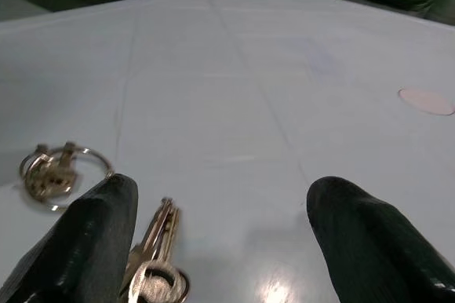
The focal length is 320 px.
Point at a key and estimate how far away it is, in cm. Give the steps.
Position in the image: (159, 286)
Opposite edges: (148, 260), (189, 281)
Size in the image = sqrt((189 - 148)**2 + (281 - 260)**2) = 46 px
Physical size ~ 1.8 cm
Distance from the camera = focal length * physical size / size in the image = 320 * 1.8 / 46 = 12.5 cm
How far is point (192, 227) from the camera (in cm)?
15.1
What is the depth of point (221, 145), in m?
0.202
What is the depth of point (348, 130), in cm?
23.2
